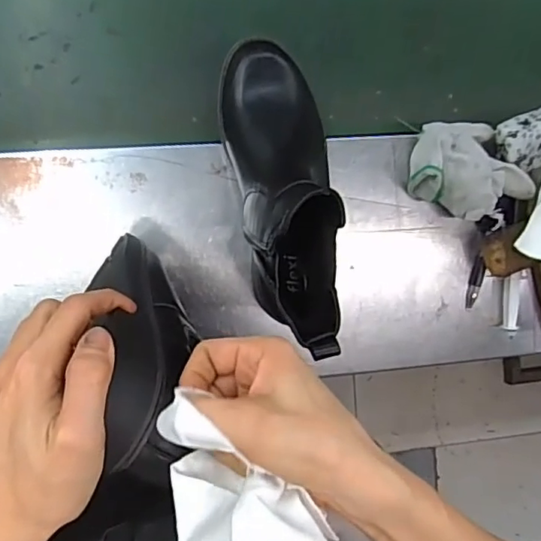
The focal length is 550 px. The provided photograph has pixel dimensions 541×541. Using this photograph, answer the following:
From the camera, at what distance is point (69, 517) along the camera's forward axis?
0.846 feet

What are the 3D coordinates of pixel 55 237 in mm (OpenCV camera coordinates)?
(-195, -30, 503)

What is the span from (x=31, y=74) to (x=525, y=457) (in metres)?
1.533

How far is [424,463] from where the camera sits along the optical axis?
1.435 meters

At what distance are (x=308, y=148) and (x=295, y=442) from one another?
28.6 centimetres

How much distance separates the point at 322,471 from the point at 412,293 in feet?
1.038

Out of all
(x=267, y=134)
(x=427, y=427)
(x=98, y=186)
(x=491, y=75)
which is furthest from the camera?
(x=427, y=427)

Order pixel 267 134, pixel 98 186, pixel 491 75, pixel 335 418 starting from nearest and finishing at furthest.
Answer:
pixel 335 418
pixel 267 134
pixel 98 186
pixel 491 75

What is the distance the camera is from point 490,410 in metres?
1.452

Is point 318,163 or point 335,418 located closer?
point 335,418

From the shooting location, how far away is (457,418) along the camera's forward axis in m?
1.447

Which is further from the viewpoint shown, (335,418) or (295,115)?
(295,115)

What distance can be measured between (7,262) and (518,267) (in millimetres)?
475

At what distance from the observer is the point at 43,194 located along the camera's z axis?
49.2 centimetres

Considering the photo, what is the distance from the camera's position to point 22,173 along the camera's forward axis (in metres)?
0.485

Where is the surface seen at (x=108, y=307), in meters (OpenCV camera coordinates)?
(-0.091, 0.021, 0.312)

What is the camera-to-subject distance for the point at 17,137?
512 mm

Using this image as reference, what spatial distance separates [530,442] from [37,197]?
1.460 m

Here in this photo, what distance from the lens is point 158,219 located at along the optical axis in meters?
0.514

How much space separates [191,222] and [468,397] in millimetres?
1162

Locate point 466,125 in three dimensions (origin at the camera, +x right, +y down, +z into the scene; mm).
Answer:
(188, -139, 529)

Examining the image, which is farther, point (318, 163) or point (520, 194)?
point (520, 194)

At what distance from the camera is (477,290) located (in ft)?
1.834
